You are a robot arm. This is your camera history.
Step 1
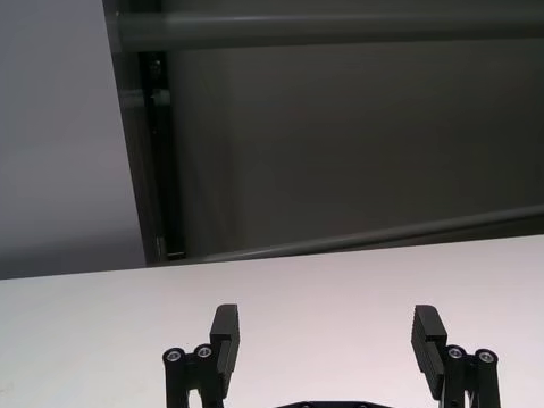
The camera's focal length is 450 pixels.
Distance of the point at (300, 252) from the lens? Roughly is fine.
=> 0.74 m
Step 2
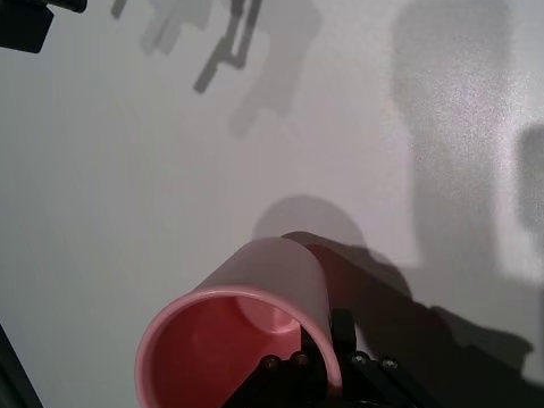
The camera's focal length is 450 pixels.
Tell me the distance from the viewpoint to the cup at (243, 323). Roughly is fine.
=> 0.21 m
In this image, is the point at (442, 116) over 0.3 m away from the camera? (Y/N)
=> N
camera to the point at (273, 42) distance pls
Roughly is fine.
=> 0.24 m
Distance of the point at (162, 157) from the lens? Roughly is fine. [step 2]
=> 0.29 m
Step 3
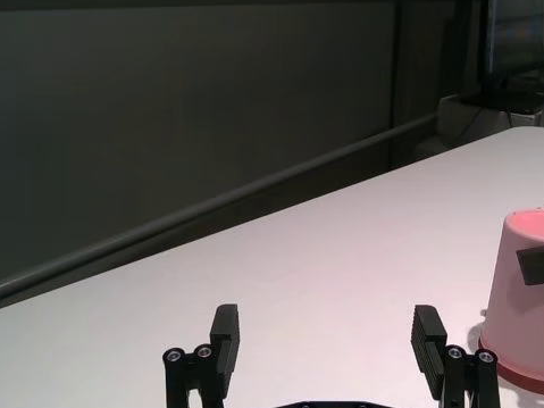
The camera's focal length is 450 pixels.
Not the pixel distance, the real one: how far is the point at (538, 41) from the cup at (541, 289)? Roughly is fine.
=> 1.17 m
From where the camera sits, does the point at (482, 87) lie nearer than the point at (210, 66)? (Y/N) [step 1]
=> N
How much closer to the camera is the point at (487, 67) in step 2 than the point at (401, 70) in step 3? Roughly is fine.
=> 1.22 m
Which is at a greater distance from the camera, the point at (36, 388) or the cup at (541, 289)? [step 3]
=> the point at (36, 388)
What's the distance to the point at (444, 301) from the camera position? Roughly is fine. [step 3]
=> 0.33 m
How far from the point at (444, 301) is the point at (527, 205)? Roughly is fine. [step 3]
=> 0.22 m
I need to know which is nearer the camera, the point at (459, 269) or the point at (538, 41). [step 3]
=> the point at (459, 269)
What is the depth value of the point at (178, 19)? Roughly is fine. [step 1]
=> 0.56 m
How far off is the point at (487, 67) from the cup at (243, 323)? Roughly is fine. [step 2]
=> 0.16 m
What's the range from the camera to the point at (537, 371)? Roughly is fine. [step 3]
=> 0.24 m
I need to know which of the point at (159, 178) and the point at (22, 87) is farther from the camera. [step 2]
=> the point at (22, 87)
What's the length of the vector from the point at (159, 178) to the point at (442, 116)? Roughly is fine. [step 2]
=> 0.18 m
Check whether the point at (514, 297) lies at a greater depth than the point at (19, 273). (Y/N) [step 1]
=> N
